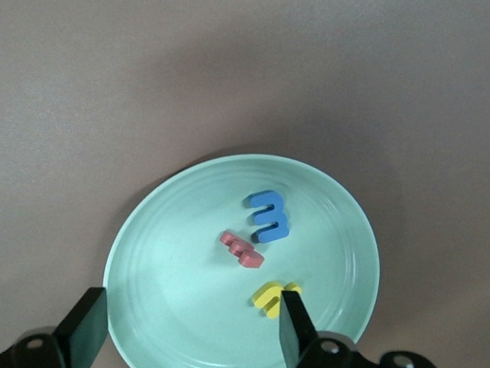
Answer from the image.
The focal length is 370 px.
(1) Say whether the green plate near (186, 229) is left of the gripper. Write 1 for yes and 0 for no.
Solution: 1
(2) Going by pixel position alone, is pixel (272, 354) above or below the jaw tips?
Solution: below
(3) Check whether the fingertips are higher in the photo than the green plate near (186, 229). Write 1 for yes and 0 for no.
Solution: 0
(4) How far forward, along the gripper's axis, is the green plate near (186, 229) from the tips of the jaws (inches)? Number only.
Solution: 4.2
